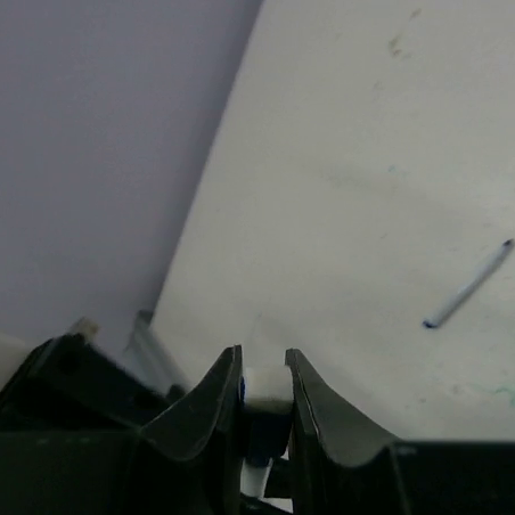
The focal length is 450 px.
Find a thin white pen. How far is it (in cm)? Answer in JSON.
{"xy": [493, 262], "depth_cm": 31.5}
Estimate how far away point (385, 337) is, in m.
0.38
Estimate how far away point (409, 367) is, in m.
0.36
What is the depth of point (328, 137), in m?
0.48
